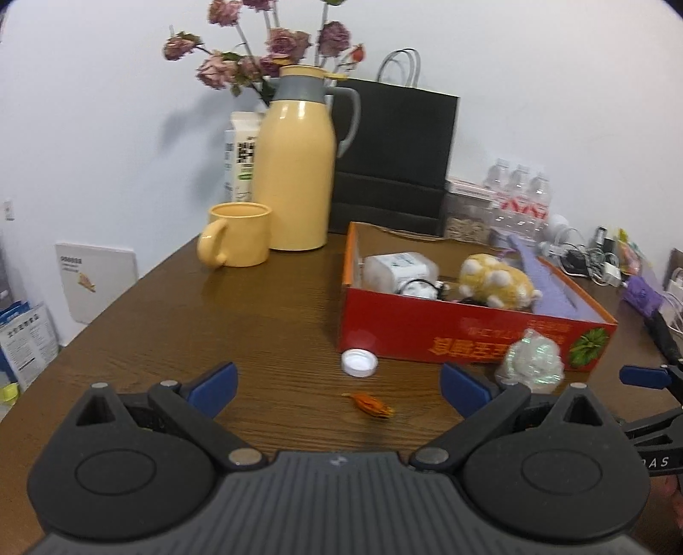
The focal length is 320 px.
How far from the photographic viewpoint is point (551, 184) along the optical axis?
0.683 meters

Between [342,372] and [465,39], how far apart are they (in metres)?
0.775

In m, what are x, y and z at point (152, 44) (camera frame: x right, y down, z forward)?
(-0.508, -0.653, 0.563)

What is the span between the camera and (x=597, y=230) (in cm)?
71.4

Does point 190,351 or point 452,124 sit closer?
point 190,351

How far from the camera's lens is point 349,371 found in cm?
27.0

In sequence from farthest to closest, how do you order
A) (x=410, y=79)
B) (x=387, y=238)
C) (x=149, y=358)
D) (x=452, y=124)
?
(x=410, y=79) → (x=452, y=124) → (x=387, y=238) → (x=149, y=358)

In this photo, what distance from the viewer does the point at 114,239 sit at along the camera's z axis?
808 millimetres

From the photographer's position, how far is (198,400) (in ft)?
0.333

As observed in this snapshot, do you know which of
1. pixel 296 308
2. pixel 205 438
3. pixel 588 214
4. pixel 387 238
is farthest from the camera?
pixel 588 214

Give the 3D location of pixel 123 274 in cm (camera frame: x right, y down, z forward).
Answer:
(-68.7, -3.4, 84.7)

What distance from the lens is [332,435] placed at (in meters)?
0.211

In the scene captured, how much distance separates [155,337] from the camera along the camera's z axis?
0.279 metres

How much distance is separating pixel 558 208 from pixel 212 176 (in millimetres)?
925

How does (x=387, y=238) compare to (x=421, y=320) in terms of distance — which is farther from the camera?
(x=387, y=238)

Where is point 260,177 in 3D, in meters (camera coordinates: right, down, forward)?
(-0.127, -0.173, 0.481)

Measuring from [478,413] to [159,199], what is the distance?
0.903 metres

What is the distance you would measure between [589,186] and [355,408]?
905 millimetres

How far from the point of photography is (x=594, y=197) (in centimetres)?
68.1

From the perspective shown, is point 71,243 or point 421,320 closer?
point 421,320

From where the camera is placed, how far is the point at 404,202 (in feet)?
2.050

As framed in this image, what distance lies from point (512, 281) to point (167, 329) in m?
0.369

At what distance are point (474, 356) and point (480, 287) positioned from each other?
0.311ft
